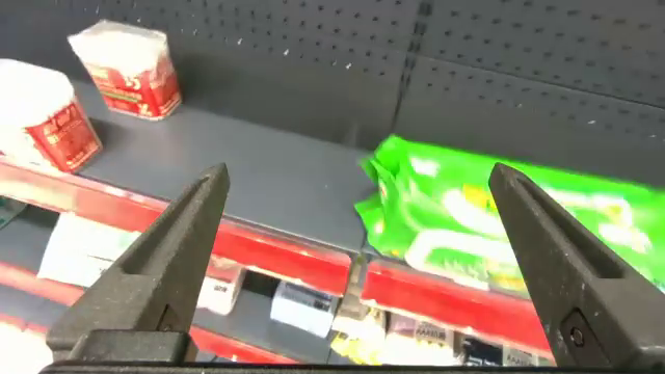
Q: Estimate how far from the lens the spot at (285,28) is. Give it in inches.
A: about 19 inches
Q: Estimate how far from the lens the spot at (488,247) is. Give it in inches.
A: about 9 inches
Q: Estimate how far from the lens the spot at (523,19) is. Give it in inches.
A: about 16 inches
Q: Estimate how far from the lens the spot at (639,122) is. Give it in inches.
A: about 18 inches
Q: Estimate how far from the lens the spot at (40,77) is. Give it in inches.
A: about 12 inches
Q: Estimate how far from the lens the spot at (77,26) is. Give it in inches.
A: about 22 inches
